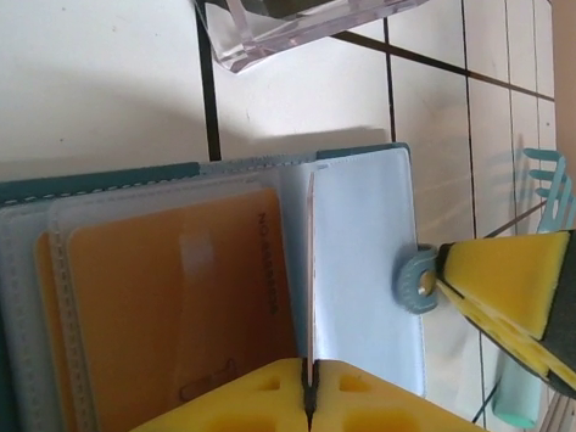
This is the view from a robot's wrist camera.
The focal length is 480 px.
deeper of pixel (456, 190) and the tan card @ (172, 317): pixel (456, 190)
pixel (146, 124) vs pixel (340, 132) closest: pixel (146, 124)
pixel (432, 223) vs pixel (78, 180) depth delta: 0.138 m
pixel (496, 293) range from camera: 0.158 m
